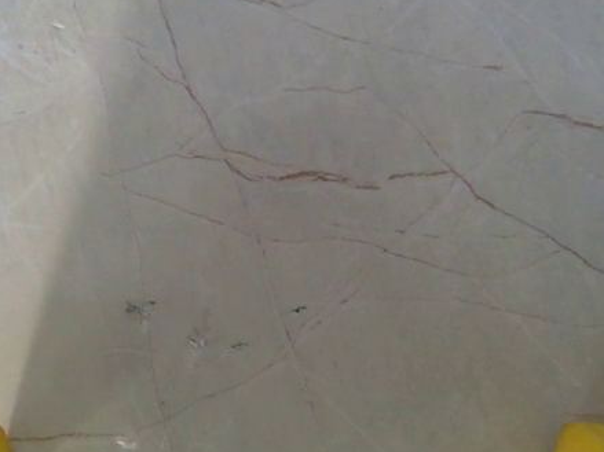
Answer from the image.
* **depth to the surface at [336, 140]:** 9 centimeters.
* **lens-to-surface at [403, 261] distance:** 9 centimeters.
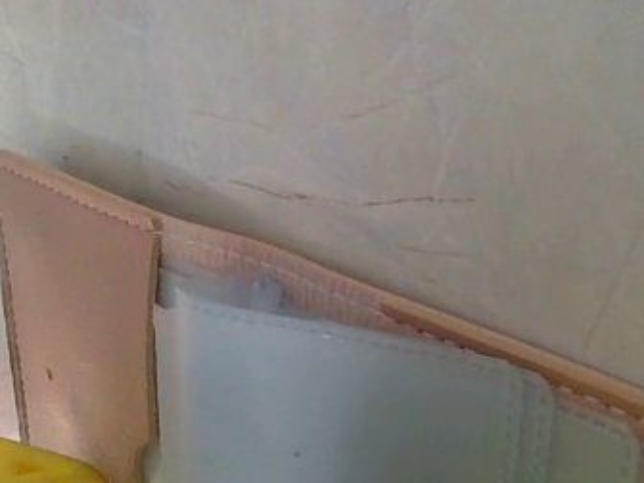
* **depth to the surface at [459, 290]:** 9 centimeters.
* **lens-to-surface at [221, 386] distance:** 13 centimeters.
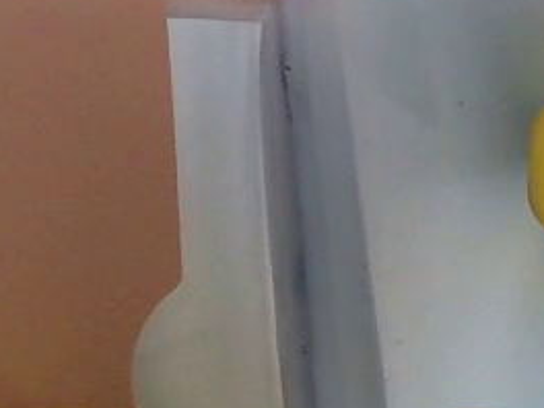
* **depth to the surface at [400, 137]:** 11 centimeters.
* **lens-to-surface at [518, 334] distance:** 12 centimeters.
